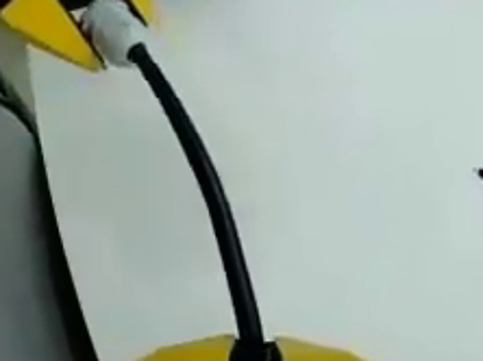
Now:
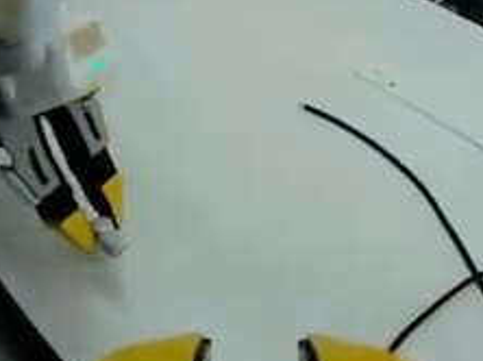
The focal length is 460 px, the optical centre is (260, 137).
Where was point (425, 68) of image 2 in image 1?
out of view
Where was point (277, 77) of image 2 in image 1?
[457, 124]
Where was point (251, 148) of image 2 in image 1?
[411, 210]
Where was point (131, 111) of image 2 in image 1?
[289, 127]
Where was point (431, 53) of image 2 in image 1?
out of view
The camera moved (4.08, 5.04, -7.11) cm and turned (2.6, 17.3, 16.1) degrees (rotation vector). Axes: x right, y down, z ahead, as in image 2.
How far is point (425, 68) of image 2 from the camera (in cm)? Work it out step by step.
Match in image 1: out of view, so can't triangulate
Depth by eye ≈ 77.9 cm
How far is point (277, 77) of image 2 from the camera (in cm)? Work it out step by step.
Match in image 1: (457, 124)
Lens distortion: too large to triangulate
Depth by eye ≈ 64.0 cm
